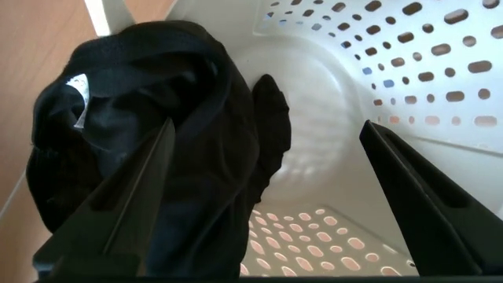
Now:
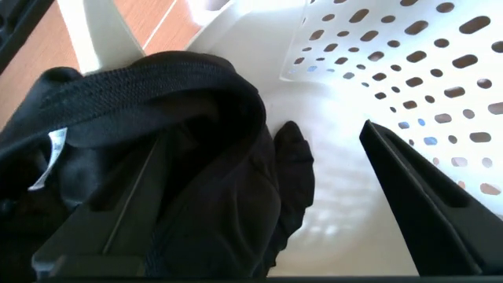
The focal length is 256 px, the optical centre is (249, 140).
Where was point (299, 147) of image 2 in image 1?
[275, 97]
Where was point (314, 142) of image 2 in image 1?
[290, 93]
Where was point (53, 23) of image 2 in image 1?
out of view
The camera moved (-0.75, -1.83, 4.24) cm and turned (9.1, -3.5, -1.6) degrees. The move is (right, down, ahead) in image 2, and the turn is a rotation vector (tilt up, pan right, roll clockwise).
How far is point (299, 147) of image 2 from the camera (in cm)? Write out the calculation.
Match in image 1: (275, 97)
Lens distortion: small
Corrected for the turn = (275, 97) rotated by (-9.1, 3.5, 1.6) degrees = (291, 139)
Shift in x = 291 - 299 = -8 px, too small to triangulate
Estimated depth: about 41.9 cm
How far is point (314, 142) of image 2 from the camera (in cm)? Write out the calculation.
Match in image 1: (290, 93)
Lens distortion: small
Corrected for the turn = (290, 93) rotated by (-9.1, 3.5, 1.6) degrees = (306, 135)
Shift in x = 306 - 314 = -8 px, too small to triangulate
Estimated depth: about 43.6 cm
